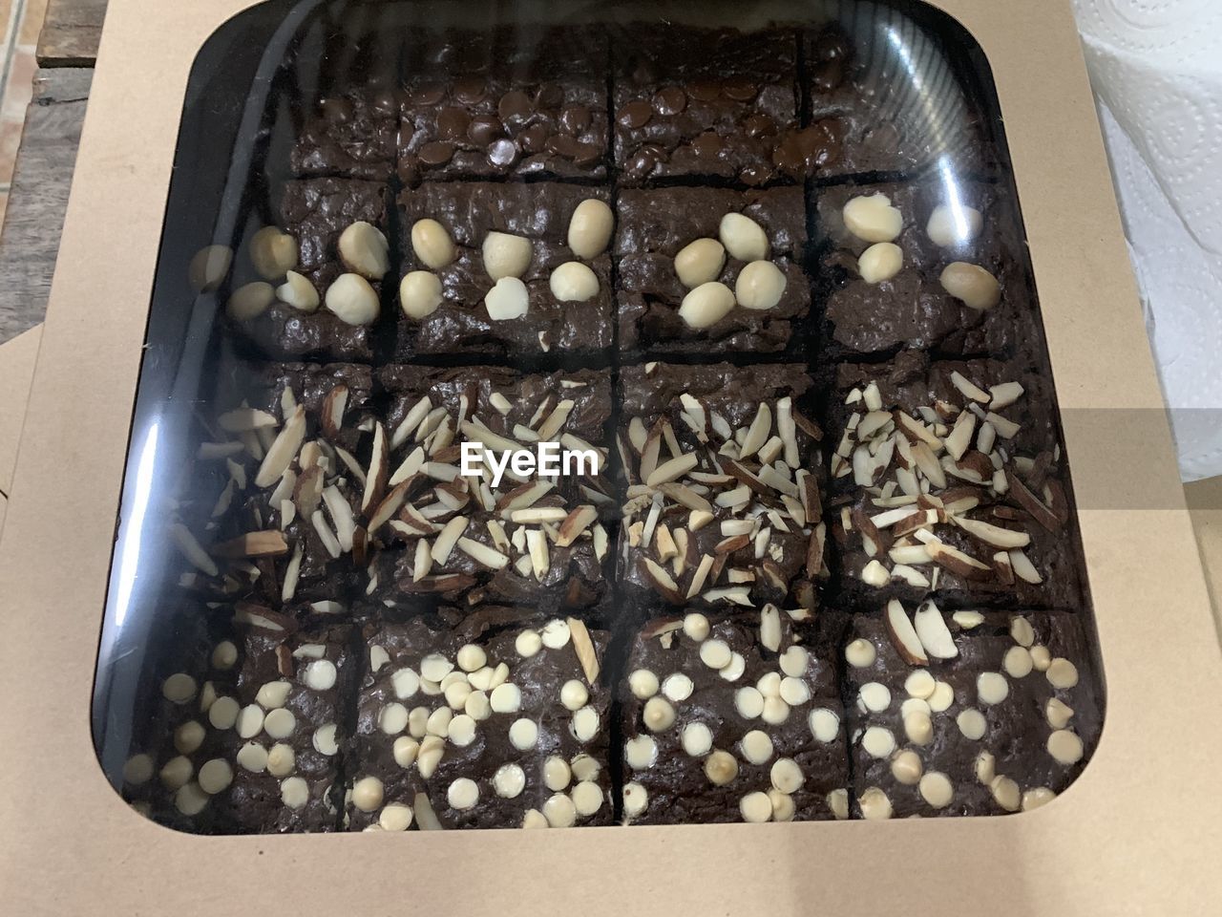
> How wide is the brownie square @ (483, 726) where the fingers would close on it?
6 cm
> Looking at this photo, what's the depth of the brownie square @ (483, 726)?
28 cm
